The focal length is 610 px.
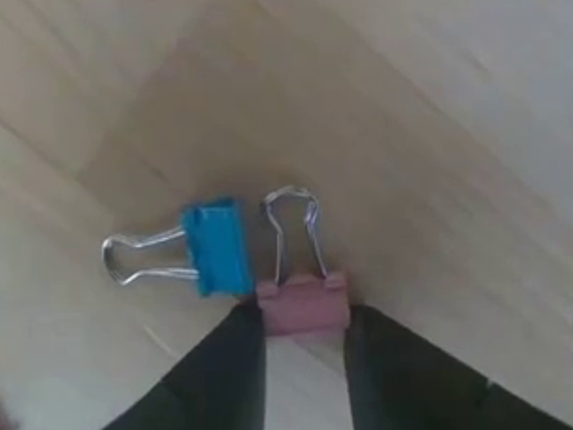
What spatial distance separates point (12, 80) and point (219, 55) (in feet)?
0.10

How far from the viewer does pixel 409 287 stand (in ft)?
0.31

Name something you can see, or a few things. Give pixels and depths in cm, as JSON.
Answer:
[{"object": "pink clip", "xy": [300, 306], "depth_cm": 9.3}]

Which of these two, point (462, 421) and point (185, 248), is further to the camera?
point (185, 248)

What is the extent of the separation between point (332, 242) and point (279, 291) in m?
0.01

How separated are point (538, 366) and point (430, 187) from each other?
0.118ft

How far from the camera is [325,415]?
0.10m

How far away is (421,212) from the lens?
3.64 inches

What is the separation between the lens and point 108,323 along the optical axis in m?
0.10

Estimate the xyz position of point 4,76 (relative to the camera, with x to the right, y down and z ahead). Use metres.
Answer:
(-0.041, -0.020, 0.086)

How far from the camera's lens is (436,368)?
2.94 inches

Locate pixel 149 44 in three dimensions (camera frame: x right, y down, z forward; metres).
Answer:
(-0.019, -0.024, 0.085)

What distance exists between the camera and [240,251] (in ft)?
0.29

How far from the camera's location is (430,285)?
0.314ft

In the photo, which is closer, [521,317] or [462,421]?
[462,421]

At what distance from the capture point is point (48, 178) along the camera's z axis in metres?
0.09

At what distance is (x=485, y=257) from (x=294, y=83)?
40mm
